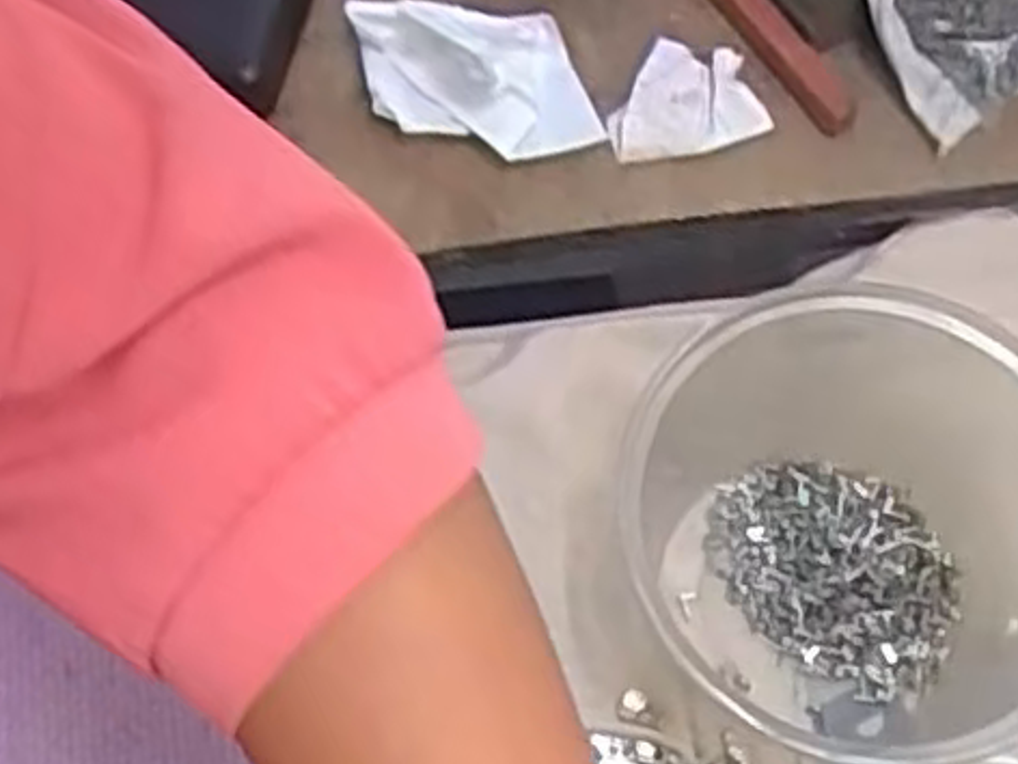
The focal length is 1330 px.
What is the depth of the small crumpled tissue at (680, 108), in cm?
45.3
